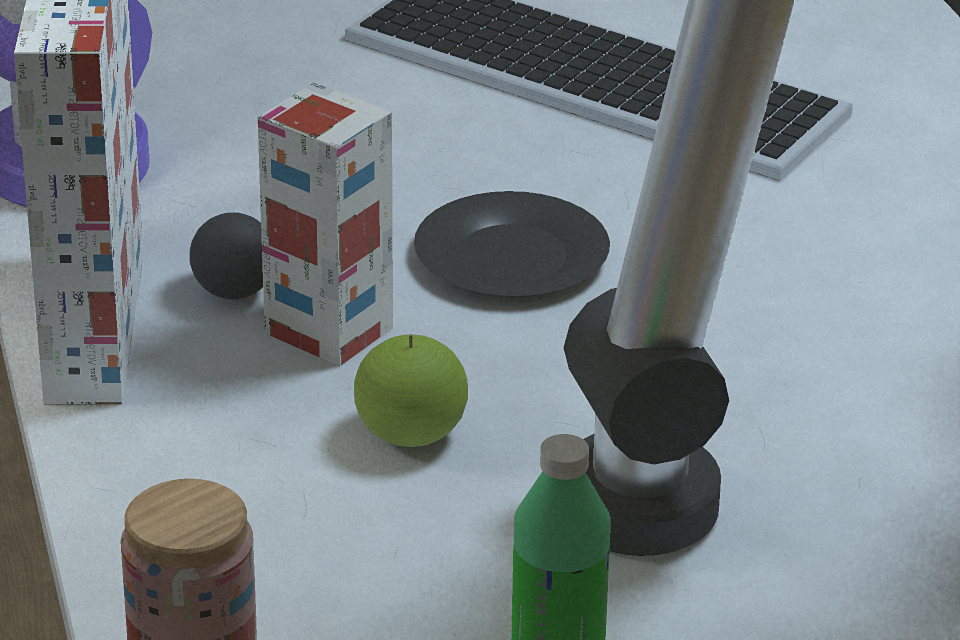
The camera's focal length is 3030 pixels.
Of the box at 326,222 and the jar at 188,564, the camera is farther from the box.
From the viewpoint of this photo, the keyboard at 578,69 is 8.6 ft away.
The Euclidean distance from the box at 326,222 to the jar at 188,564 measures 1.4 ft.
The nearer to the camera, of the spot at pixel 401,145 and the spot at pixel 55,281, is the spot at pixel 55,281.
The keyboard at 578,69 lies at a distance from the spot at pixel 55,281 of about 2.1 ft.
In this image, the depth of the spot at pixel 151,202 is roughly 8.0 ft.
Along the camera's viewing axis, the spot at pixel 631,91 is 8.5 ft out.
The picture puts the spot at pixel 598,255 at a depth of 7.8 ft.
